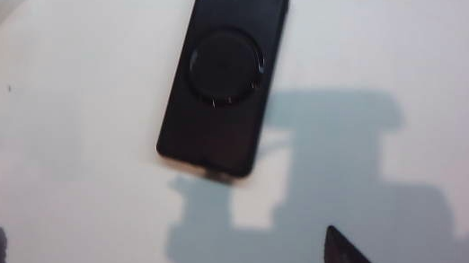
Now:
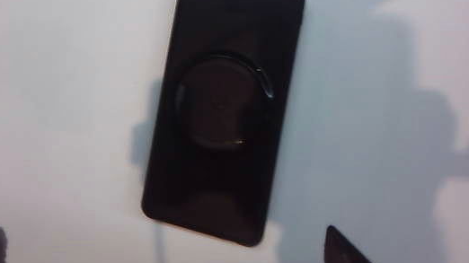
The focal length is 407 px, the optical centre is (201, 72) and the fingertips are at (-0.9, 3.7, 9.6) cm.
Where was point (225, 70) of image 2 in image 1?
[229, 41]
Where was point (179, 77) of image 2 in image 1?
[194, 45]
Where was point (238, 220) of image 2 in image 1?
[232, 154]
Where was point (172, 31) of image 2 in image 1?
[192, 15]
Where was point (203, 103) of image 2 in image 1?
[211, 64]
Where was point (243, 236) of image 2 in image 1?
[234, 167]
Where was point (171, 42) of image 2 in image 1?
[190, 22]
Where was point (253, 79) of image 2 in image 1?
[249, 47]
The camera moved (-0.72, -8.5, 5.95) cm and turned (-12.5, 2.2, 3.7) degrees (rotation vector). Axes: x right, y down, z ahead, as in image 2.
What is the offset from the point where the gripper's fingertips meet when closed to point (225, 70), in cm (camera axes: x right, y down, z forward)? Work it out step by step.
Same point in image 1: (229, 41)
Lens distortion: small
With the camera's turn undone = (229, 41) rotated by (12.5, -2.2, -3.7) degrees = (209, -52)
Disparity in y = -52 − 70 = -122 px
Pixels from centre = -52 − 72 = -124 px
Depth = (focal length × move down − pixels from centre × move ahead) ÷ disparity = (407 × (-8.5) − (-124) × 5.95) ÷ (-122) = (-3459.5 − (-737.8)) ÷ (-122) = -2721.7 ÷ (-122) = 22.3 cm
Right of the camera = (x − centre x) × depth ÷ focal length = (225 − 201) × 22.3 ÷ 407 = 1.3 cm
Down from the camera = (y − centre y) × depth ÷ focal length = (70 − 72) × 22.3 ÷ 407 = -0.1 cm
From the fingertips = (right, down, depth) − fingertips = (1.3, -0.1, 22.3) − (-0.9, 3.7, 9.6) = (2.2, -3.8, 12.7) cm
Would the fingertips close on that exact spot? no
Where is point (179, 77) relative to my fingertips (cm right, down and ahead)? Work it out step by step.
Same point in image 1: (194, 45)
Lens distortion: small
With the camera's turn undone = (194, 45) rotated by (12.5, -2.2, -3.7) degrees = (173, -46)
Disparity in y = -46 − 77 = -123 px
Pixels from centre = -46 − 72 = -118 px
Depth = (focal length × move down − pixels from centre × move ahead) ÷ disparity = (407 × (-8.5) − (-118) × 5.95) ÷ (-123) = (-3459.5 − (-702.1)) ÷ (-123) = -2757.4 ÷ (-123) = 22.4 cm
Right of the camera = (x − centre x) × depth ÷ focal length = (179 − 201) × 22.4 ÷ 407 = -1.2 cm
Down from the camera = (y − centre y) × depth ÷ focal length = (77 − 72) × 22.4 ÷ 407 = 0.3 cm
From the fingertips = (right, down, depth) − fingertips = (-1.2, 0.3, 22.4) − (-0.9, 3.7, 9.6) = (-0.3, -3.4, 12.8) cm
Would the fingertips close on that exact spot? no
